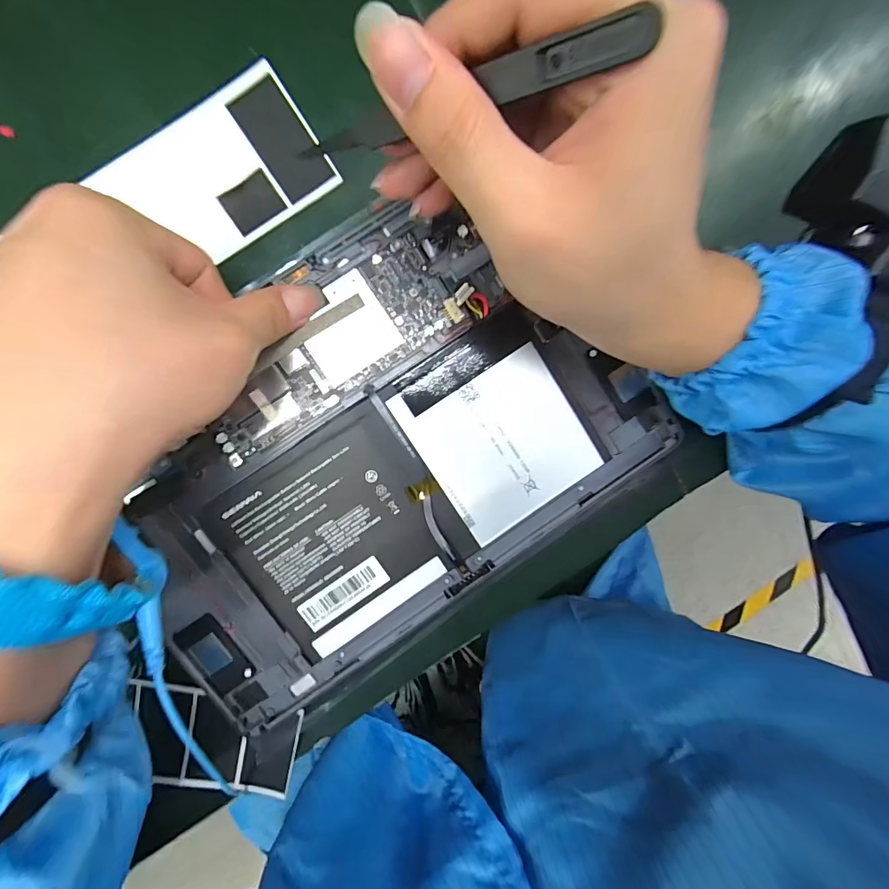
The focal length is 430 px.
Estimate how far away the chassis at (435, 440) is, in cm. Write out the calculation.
Edges: (201, 688), (582, 342)
Physical size ≈ 23.8 cm
Apparent size = √((582 - 201)² + (688 - 342)²) = 515 px
Distance from the camera = focal length × physical size / apparent size = 430 × 23.8 / 515 = 19.9 cm
